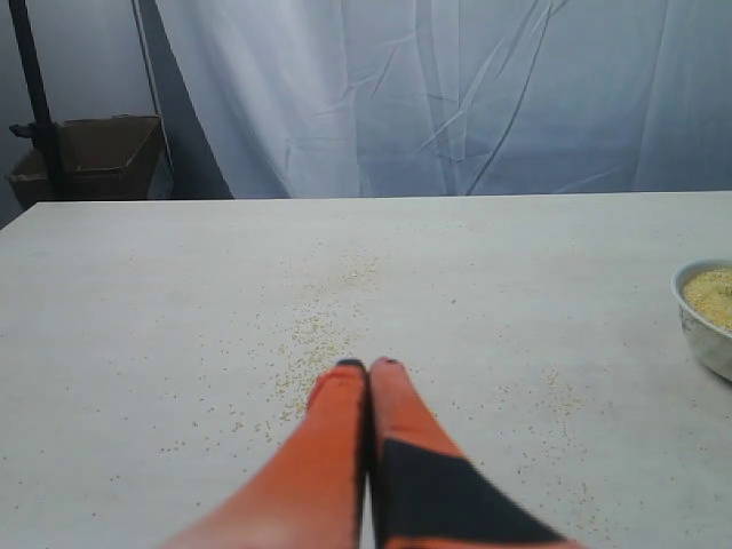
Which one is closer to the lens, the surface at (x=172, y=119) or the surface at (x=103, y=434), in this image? surface at (x=103, y=434)
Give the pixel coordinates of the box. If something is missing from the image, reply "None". (x=93, y=154)
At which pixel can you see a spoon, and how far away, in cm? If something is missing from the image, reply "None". None
